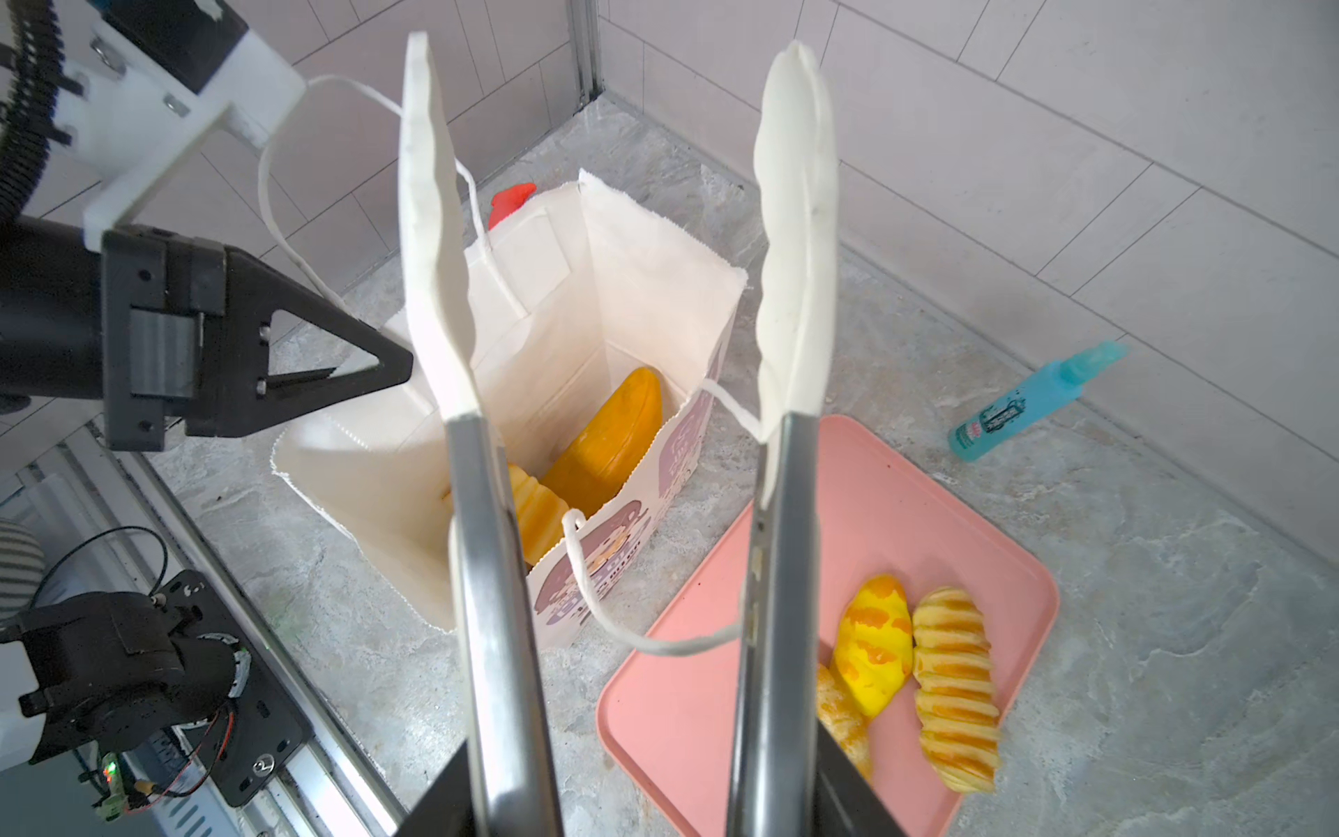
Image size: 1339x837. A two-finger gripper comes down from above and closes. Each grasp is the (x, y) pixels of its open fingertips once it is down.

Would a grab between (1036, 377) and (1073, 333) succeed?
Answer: No

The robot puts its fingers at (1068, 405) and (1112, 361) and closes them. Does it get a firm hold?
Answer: Yes

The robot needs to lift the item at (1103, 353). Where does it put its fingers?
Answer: [[1057, 355], [1102, 382]]

